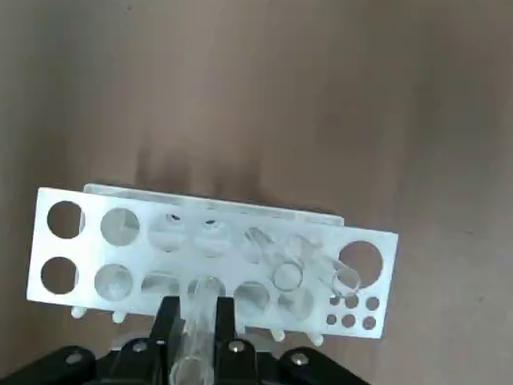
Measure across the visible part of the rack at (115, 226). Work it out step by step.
Actual span ~ 22.1 cm
Edges: (32, 244), (388, 285)
Apparent span = sqrt((388 - 32)**2 + (285 - 244)**2) = 358 px
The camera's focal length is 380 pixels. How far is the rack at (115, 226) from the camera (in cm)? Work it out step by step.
Depth = focal length * actual span / apparent span = 380 * 22.1 / 358 = 23.5 cm
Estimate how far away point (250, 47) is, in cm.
31.8
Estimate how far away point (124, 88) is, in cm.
31.5
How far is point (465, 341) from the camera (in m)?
0.345
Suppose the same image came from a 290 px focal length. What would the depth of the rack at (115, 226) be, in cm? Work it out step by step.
Depth = focal length * actual span / apparent span = 290 * 22.1 / 358 = 17.9 cm
